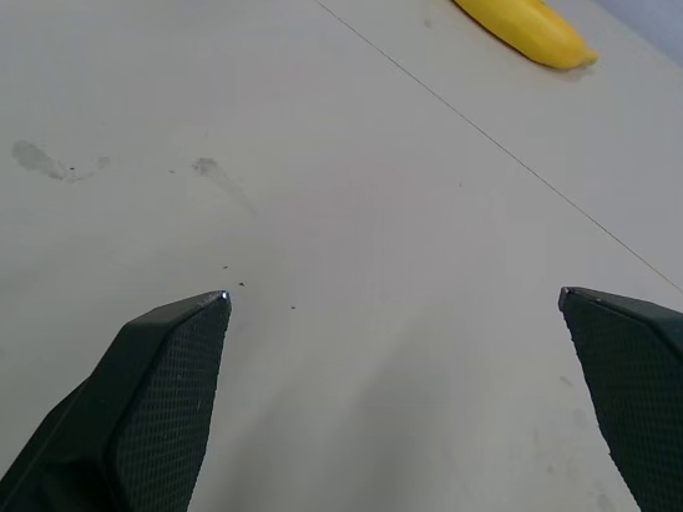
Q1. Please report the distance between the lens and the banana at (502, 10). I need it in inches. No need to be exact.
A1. Looks like 14 in.

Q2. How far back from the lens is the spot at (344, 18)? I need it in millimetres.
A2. I'd estimate 287 mm.

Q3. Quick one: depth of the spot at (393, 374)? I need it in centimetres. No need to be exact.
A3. Around 16 cm.

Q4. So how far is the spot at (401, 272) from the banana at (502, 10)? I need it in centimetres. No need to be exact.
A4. 26 cm

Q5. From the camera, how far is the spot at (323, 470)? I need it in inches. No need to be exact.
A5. Close to 5 in.

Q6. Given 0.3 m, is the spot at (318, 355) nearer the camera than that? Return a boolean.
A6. true

